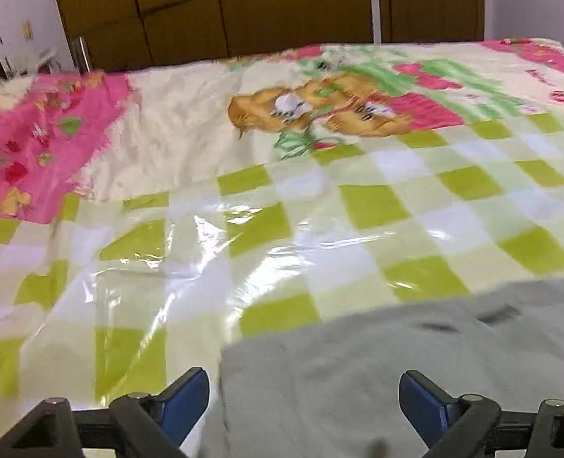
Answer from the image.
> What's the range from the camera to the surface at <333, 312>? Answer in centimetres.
25.3 cm
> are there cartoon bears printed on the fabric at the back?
yes, there are brown cartoon bears on it.
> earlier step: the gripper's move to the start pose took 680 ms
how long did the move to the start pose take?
680 ms
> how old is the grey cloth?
can't tell from the photo
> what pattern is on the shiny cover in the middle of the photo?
green and white checks
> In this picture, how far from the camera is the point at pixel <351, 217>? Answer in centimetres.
33.1 cm
